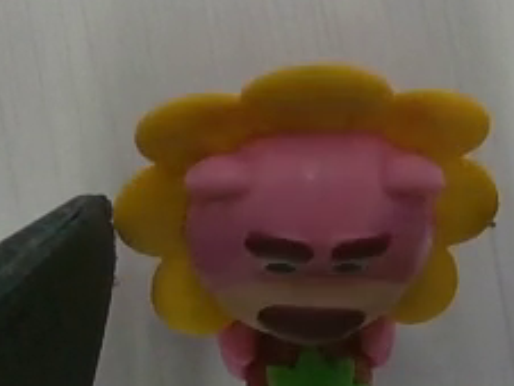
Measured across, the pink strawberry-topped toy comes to 2.3 inches.
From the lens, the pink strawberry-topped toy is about 5.2 inches away.
